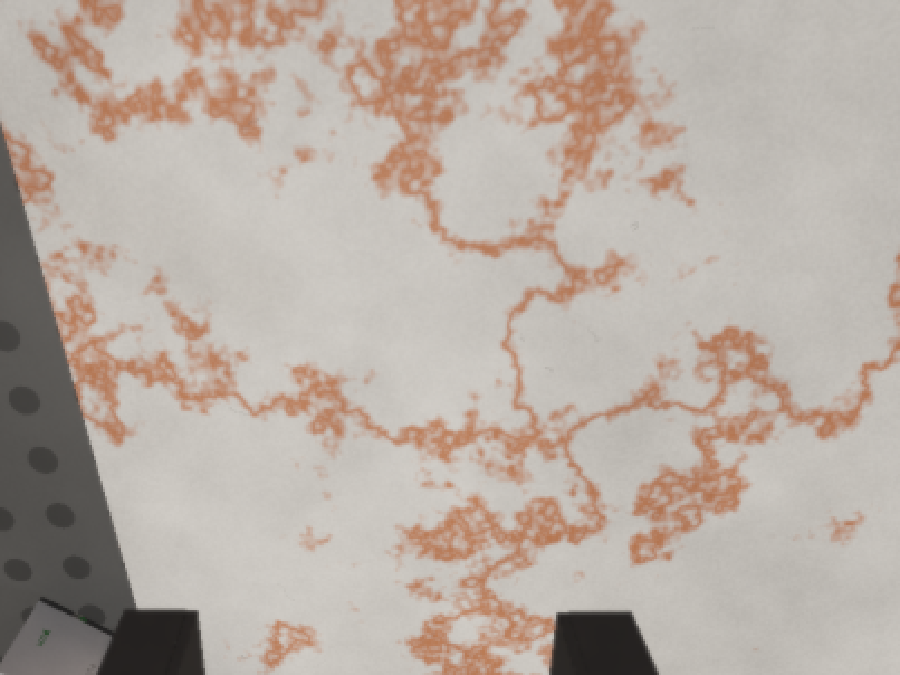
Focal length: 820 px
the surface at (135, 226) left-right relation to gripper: Left.
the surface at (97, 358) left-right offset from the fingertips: 6 cm to the left.
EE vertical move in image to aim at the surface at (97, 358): Up.
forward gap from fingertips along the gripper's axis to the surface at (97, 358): 8 cm.
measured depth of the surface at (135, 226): 18 cm.
